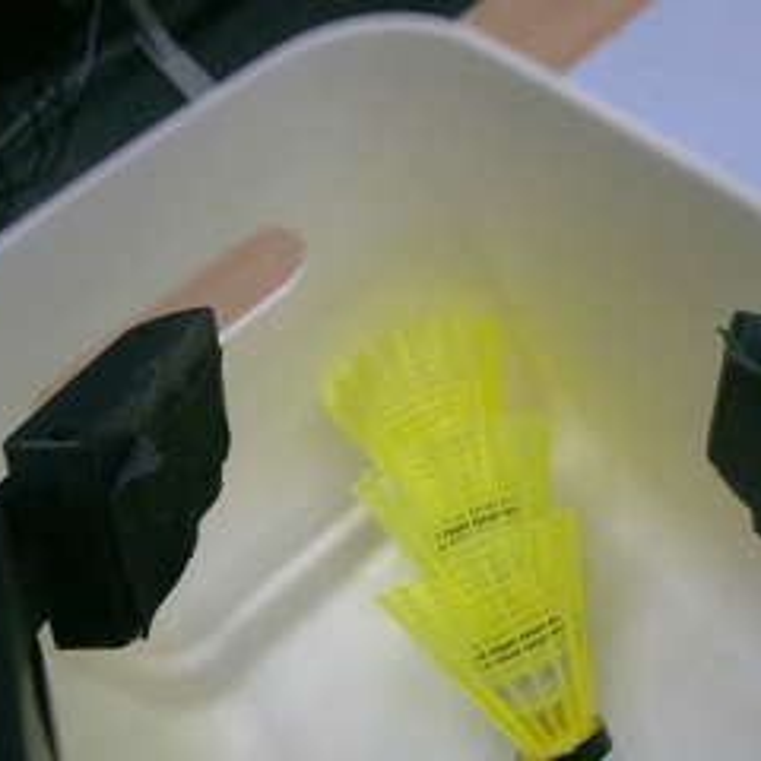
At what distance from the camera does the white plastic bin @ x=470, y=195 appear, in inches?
7.1 inches

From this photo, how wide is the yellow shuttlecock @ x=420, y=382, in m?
0.034 meters

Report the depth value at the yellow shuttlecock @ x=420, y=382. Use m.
0.218 meters

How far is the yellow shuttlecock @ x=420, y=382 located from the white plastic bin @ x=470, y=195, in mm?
63 millimeters

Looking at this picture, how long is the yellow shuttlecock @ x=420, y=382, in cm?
5.8 centimeters

